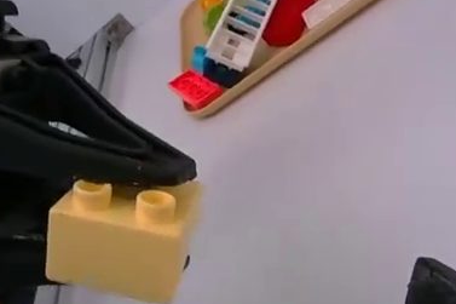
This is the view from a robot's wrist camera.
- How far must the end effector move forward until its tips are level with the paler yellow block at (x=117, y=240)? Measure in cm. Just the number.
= 1.7
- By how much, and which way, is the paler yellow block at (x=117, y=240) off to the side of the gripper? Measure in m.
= left: 0.017
